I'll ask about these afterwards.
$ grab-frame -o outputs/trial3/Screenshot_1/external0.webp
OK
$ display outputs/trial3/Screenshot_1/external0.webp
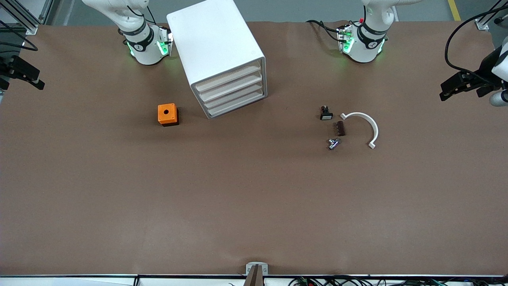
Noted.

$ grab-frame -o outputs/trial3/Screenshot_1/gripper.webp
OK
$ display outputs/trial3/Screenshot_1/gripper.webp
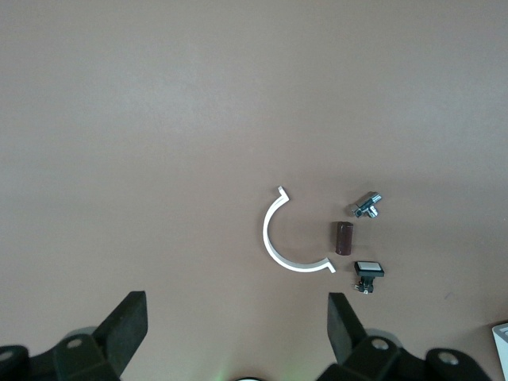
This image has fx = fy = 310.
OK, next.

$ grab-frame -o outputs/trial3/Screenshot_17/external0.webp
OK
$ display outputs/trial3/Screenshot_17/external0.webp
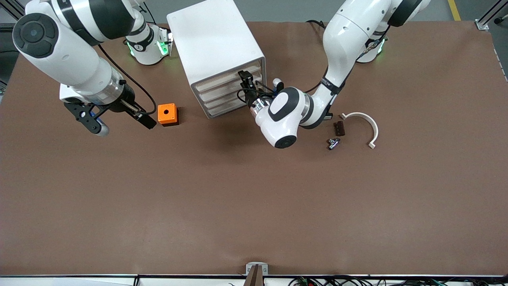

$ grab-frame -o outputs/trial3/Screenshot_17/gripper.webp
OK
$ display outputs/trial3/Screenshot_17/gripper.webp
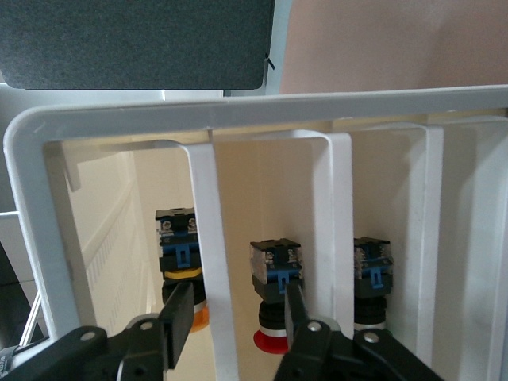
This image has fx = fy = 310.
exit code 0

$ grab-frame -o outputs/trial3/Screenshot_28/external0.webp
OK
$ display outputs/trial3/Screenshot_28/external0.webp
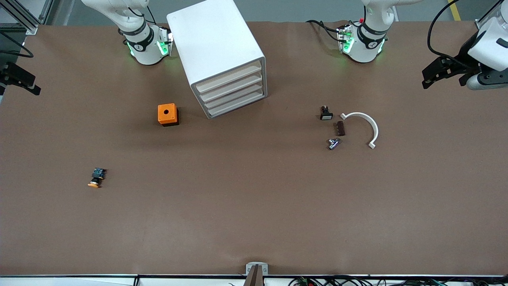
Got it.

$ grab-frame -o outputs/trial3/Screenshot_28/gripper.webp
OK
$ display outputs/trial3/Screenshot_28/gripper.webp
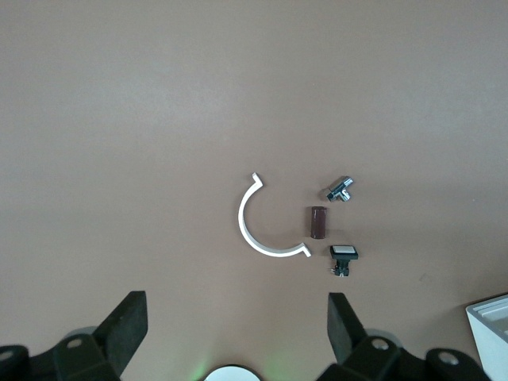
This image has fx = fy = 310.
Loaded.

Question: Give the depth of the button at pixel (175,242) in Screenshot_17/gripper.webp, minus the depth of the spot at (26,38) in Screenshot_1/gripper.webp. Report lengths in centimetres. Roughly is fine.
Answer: -39 cm

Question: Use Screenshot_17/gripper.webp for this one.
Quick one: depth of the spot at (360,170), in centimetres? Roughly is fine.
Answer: 24 cm

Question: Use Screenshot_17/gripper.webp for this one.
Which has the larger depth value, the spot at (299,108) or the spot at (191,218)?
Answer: the spot at (191,218)

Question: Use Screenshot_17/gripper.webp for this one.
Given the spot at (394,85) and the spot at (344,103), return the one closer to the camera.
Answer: the spot at (344,103)

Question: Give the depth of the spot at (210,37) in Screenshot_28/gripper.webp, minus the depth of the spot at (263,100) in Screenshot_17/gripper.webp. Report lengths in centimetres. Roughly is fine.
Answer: 44 cm

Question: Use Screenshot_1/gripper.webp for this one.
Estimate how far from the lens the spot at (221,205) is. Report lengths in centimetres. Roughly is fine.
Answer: 62 cm

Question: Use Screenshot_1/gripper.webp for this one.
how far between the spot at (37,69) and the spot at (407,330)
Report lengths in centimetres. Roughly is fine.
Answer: 91 cm

